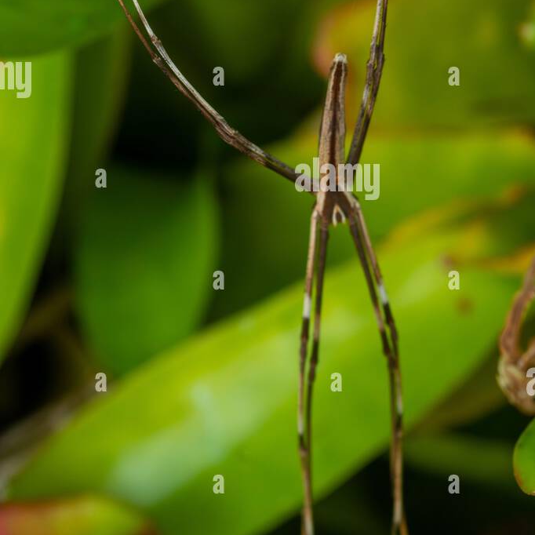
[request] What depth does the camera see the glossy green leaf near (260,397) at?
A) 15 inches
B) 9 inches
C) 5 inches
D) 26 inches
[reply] B
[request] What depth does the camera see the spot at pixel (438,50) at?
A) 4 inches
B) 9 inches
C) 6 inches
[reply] B
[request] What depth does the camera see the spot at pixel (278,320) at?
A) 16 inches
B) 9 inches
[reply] B
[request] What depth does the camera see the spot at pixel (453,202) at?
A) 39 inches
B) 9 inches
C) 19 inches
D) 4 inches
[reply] B
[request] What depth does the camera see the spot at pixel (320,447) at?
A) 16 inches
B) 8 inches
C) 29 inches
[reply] B
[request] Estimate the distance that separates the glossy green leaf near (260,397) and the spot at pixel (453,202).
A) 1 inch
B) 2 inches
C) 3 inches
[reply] B
